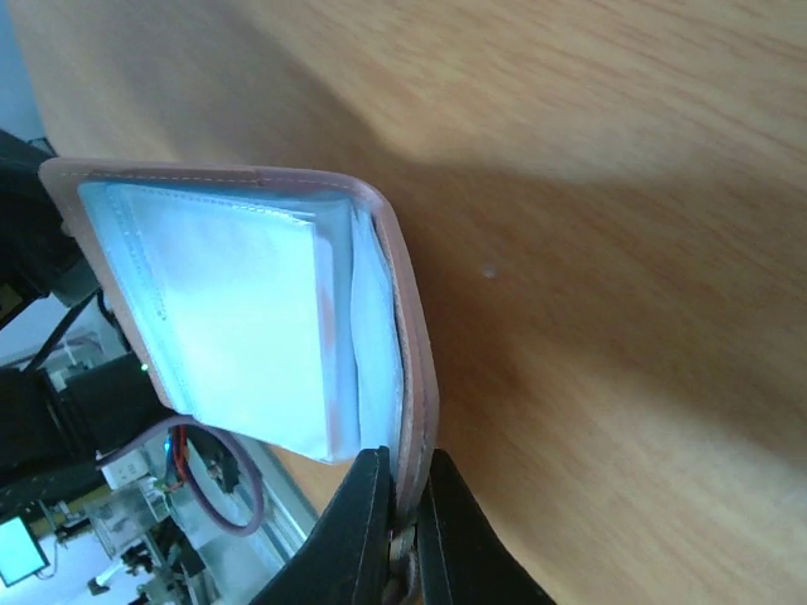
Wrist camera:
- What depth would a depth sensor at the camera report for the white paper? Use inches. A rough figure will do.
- approximately 5 inches
